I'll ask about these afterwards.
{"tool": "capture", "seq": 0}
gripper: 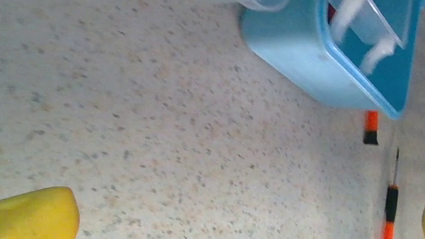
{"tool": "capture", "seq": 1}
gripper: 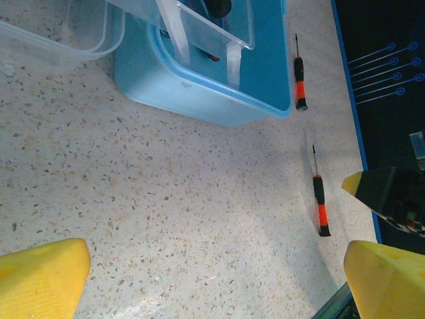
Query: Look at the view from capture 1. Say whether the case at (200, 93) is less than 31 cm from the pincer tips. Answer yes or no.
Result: yes
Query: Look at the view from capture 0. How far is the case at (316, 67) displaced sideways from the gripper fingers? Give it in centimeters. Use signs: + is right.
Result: 4.5
